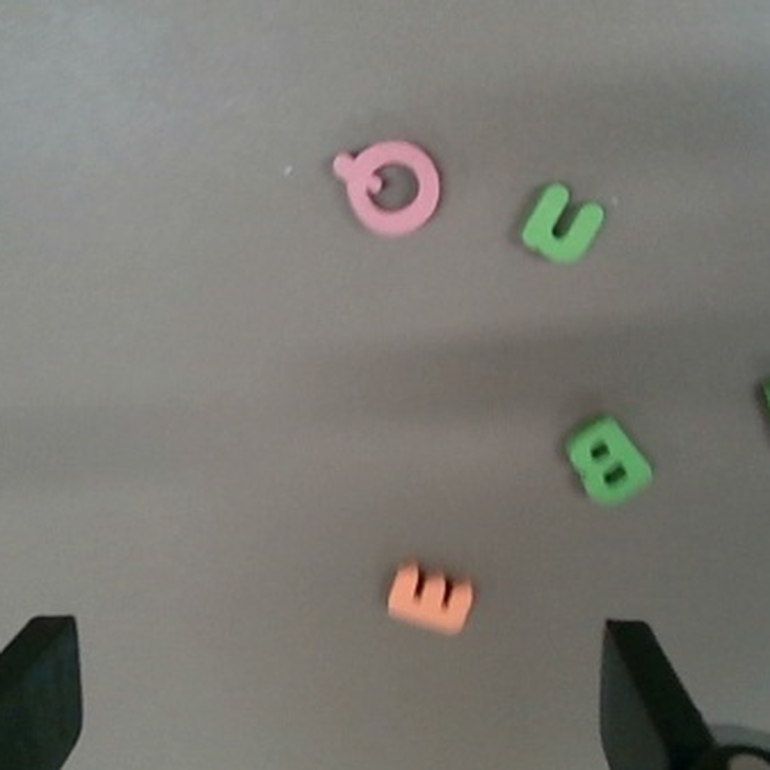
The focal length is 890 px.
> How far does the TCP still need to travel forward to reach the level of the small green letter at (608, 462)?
About 17.7 cm
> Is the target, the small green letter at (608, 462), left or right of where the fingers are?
Right
